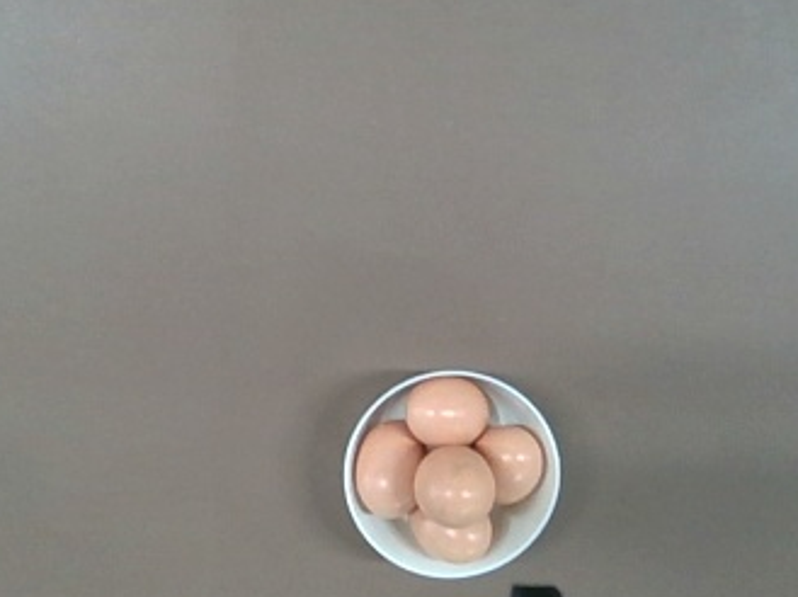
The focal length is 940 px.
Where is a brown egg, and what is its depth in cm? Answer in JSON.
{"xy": [517, 459], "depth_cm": 50.9}
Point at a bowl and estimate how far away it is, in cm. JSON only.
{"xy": [517, 525], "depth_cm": 51.8}
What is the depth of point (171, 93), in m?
0.54
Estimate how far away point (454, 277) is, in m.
0.55
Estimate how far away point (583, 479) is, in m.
0.56
